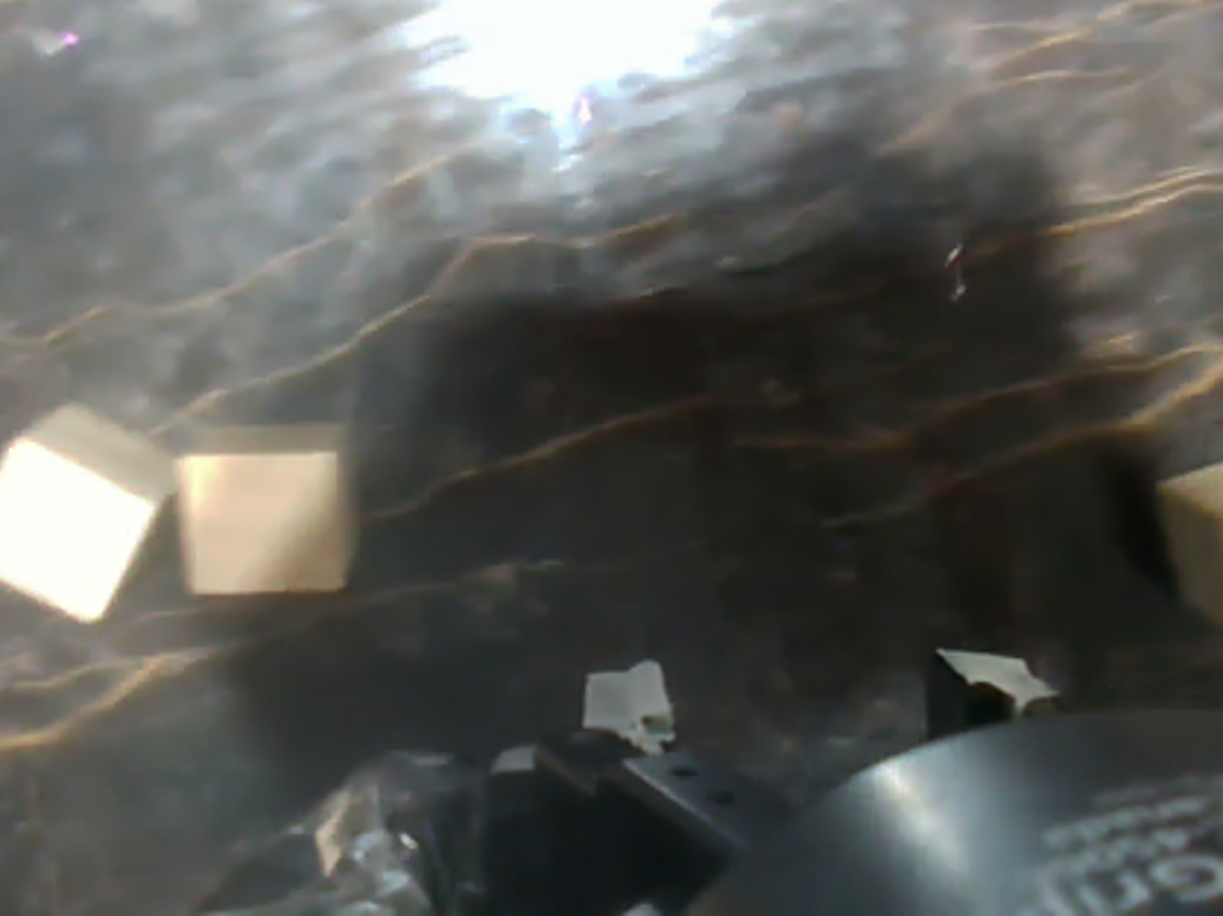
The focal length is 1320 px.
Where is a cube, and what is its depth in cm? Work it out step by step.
Position in the image: (83, 481)
Edge pixels: (24, 593), (112, 425)
Size in pixels = √((112 - 24)² + (593 - 425)²) = 190 px
Physical size ≈ 3.9 cm
Depth = focal length · physical size / size in pixels = 1320 · 3.9 / 190 = 27.1 cm
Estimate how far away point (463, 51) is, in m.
0.277
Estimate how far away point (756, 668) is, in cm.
30.8
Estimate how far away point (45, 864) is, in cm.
31.2
